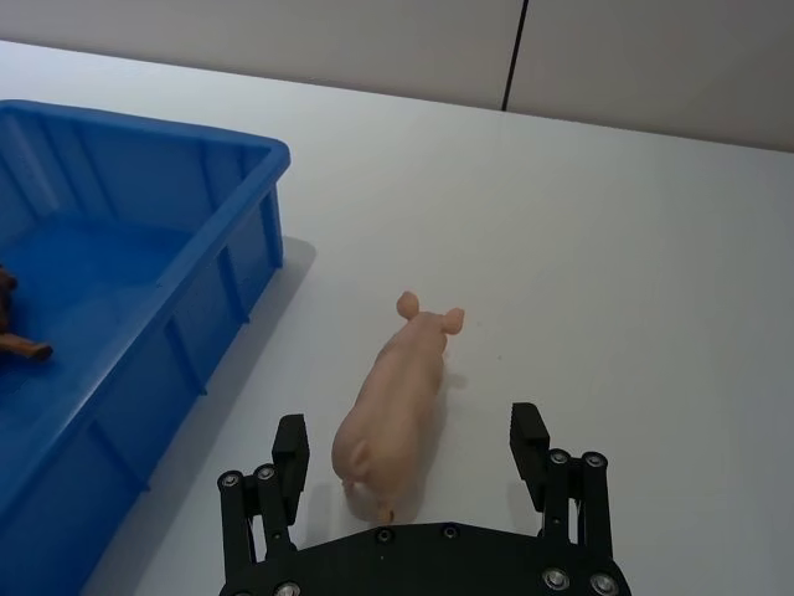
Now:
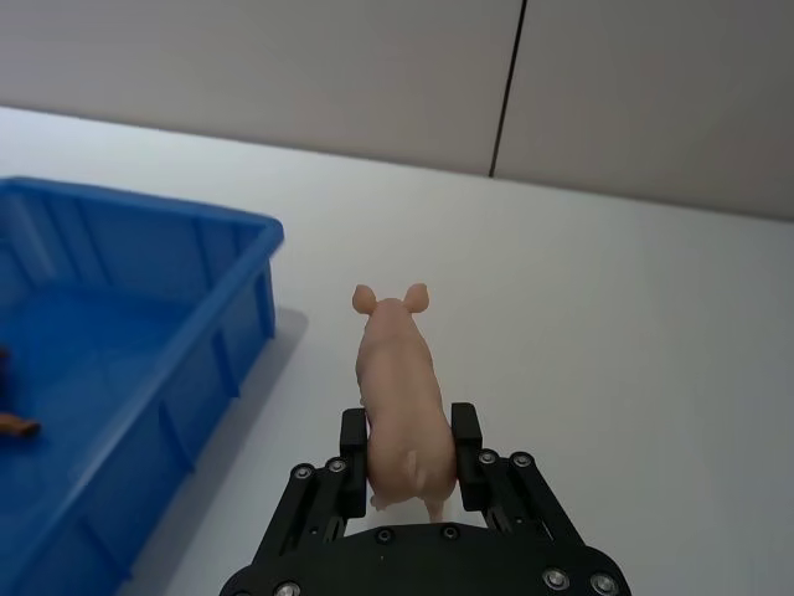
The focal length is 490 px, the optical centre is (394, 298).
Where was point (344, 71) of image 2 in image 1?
out of view
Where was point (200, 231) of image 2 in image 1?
[203, 156]
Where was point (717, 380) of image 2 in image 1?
[730, 313]
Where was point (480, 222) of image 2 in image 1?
[492, 156]
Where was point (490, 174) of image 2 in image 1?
[503, 108]
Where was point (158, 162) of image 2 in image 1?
[157, 92]
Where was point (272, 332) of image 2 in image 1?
[280, 261]
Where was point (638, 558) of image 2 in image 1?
[643, 478]
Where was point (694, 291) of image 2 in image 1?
[710, 226]
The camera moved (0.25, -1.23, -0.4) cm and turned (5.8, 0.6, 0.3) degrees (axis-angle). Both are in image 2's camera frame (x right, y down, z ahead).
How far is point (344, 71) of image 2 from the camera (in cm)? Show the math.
Same point in image 1: out of view, so can't triangulate
Depth by eye ≈ 46.4 cm
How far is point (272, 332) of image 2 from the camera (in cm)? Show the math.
Same point in image 1: (280, 261)
Lens distortion: small
Corrected for the turn = (280, 261) rotated by (-5.8, -0.6, -0.3) degrees = (275, 311)
Disparity in y = 311 - 332 = -21 px
Pixels from centre = 311 - 298 = 13 px
Depth = (focal length · move down - pixels from centre · move ahead) / disparity = (490 · (-1.23) - 13 · (-0.4)) / (-21) = (-602.7 - (-5.2)) / (-21) = -597.5 / (-21) = 28.5 cm
